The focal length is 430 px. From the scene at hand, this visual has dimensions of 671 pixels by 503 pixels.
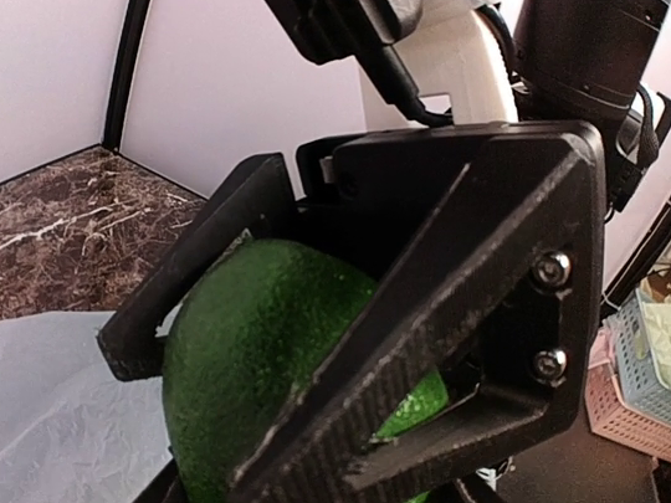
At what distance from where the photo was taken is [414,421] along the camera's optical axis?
75 millimetres

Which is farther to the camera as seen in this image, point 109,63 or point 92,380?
point 109,63

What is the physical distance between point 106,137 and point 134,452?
2.584 feet

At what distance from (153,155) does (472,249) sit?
86.7cm

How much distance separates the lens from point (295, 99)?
682 mm

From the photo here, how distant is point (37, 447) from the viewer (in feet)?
0.550

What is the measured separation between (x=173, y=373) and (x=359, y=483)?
4.5cm

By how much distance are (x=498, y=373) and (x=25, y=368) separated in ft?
0.850

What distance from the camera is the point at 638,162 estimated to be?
181mm

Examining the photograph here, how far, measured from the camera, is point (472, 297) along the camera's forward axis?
0.064 m

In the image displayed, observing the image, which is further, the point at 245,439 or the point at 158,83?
the point at 158,83

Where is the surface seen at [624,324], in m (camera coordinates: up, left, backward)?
(-0.128, -0.504, -0.619)

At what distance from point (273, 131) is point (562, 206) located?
0.695 m

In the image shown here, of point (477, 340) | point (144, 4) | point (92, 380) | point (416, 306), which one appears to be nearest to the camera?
point (416, 306)

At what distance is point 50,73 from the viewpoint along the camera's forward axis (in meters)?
0.557

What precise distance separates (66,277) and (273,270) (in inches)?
19.36

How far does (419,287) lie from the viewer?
63mm

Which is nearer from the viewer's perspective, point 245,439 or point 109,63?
point 245,439

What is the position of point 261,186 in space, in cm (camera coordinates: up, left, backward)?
(1.9, 2.1, -12.2)

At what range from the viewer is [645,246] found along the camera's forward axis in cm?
60.1

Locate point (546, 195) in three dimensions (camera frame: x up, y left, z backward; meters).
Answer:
(0.009, -0.036, -0.066)

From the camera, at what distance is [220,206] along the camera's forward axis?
0.375 ft

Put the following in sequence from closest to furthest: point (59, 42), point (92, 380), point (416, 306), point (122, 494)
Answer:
1. point (416, 306)
2. point (122, 494)
3. point (92, 380)
4. point (59, 42)
